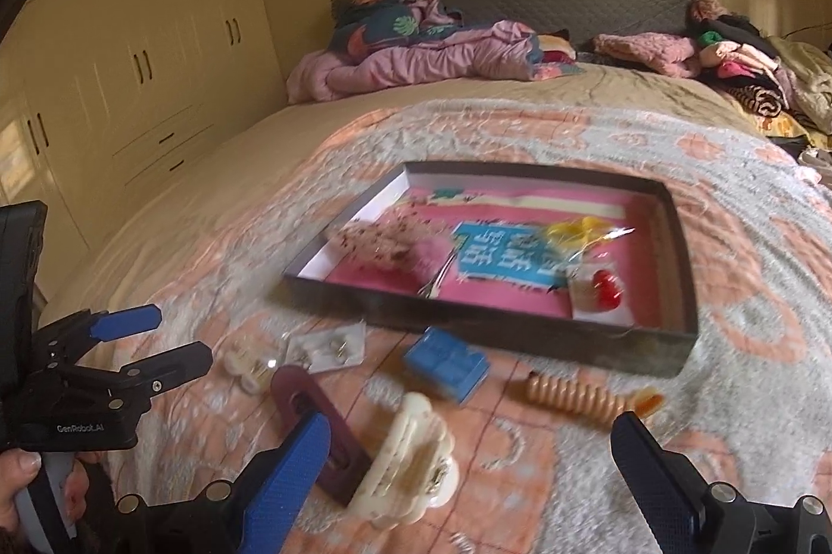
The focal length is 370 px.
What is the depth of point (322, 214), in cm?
41.4
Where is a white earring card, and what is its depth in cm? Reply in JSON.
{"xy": [331, 348], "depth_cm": 23.9}
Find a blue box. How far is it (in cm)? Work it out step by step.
Location: (447, 369)
Opposite edges: (416, 341), (478, 386)
Span in the image = √((478 - 416)² + (386 - 341)²) = 77 px
Real span ≈ 4.5 cm
Depth = focal length × real span / span in the image = 370 × 4.5 / 77 = 21.6 cm
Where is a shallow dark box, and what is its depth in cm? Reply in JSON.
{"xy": [533, 337], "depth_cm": 21.9}
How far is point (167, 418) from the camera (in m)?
0.221
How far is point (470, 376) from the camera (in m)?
0.198
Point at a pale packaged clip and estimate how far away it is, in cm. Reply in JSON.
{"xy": [251, 363], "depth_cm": 25.1}
